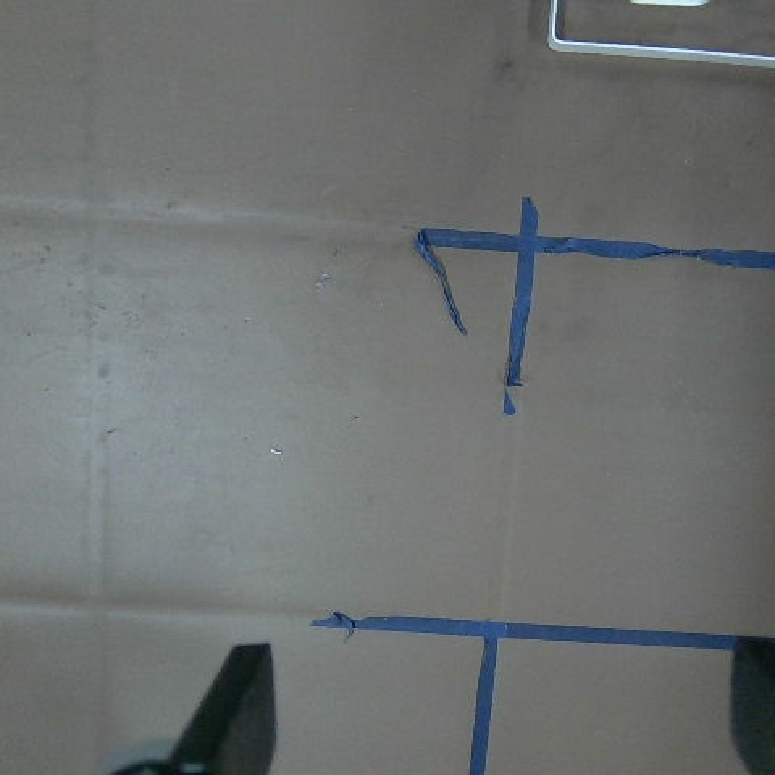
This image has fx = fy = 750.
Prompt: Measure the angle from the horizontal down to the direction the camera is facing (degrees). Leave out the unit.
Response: 81

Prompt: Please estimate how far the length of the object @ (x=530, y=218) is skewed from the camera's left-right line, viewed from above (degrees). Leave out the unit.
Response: 86

